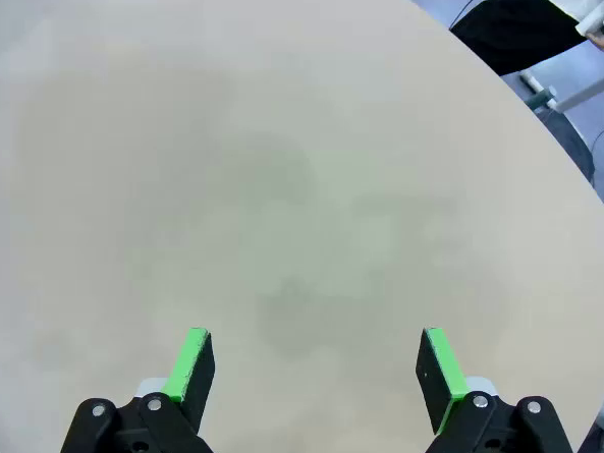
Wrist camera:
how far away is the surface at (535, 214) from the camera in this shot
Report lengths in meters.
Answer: Its depth is about 0.309 m.
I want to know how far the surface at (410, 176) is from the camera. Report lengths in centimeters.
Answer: Estimated at 28.9 cm.
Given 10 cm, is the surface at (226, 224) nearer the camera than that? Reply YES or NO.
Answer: NO.
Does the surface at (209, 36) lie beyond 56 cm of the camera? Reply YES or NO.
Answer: NO.
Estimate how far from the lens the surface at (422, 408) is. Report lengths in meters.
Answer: Maybe 0.262 m.
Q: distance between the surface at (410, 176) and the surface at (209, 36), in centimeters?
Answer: I'd say 20.6 cm.
